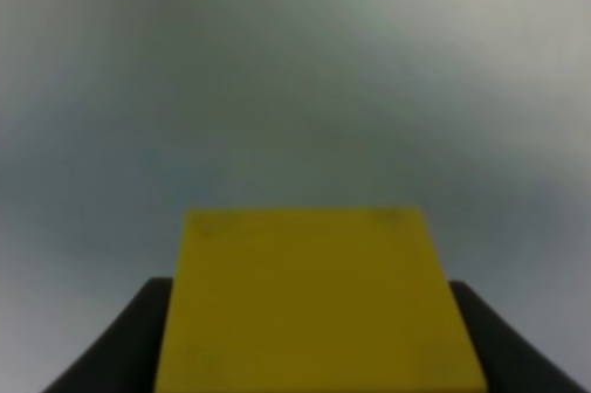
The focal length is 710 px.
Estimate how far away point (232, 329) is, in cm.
9.7
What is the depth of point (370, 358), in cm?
9.4
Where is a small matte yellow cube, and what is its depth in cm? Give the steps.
Pixel: (302, 308)
Opposite edges: (170, 309), (457, 309)
Size in pixels = 457 - 170 = 287 px
Actual size ≈ 4.0 cm
Distance = focal length × actual size / size in pixels = 710 × 4.0 / 287 = 9.9 cm
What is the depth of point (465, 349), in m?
0.094
